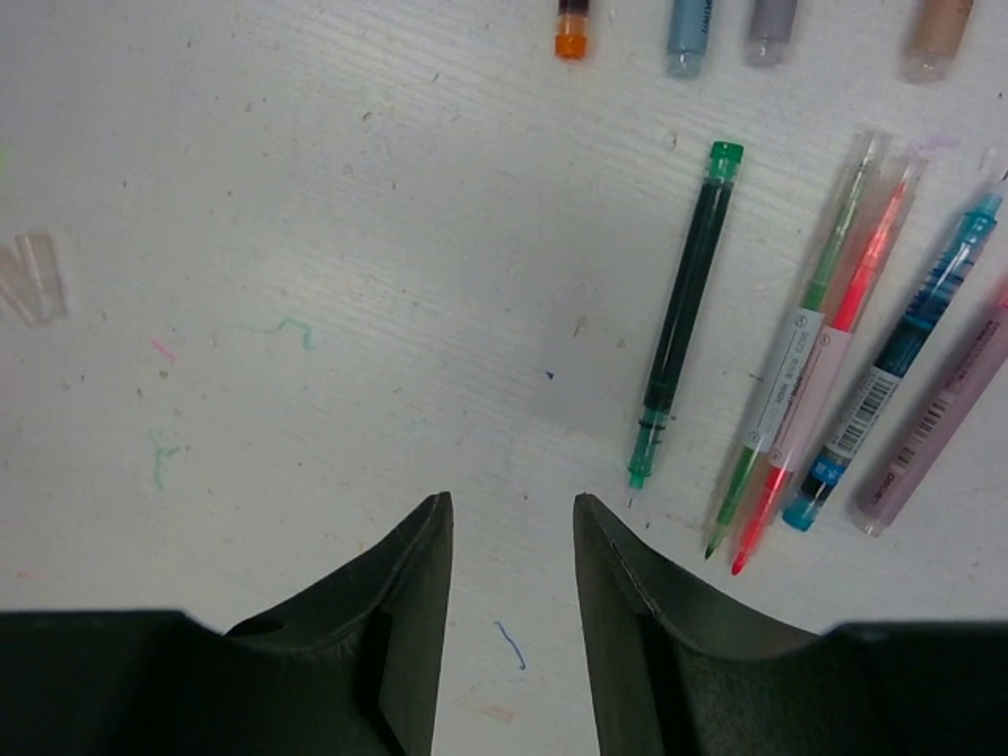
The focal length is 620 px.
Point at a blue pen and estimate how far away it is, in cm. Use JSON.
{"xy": [876, 386], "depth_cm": 19.0}
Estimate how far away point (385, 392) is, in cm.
23.2
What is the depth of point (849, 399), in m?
0.199
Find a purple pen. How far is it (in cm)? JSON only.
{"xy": [974, 370], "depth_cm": 18.2}
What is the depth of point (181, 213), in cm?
22.9
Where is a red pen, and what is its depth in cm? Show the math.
Pixel: (827, 355)
Edge pixels: (734, 574), (913, 156)
Size in the image = sqrt((913 - 734)^2 + (574 - 156)^2) = 455 px
Physical size: about 14.4 cm
Distance from the camera = focal length * physical size / size in the image = 620 * 14.4 / 455 = 19.6 cm
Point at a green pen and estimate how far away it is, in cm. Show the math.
Pixel: (789, 355)
Edge pixels: (716, 548), (880, 132)
Size in the image = sqrt((880 - 716)^2 + (548 - 132)^2) = 447 px
Physical size: about 14.2 cm
Distance from the camera = focal length * physical size / size in the image = 620 * 14.2 / 447 = 19.7 cm
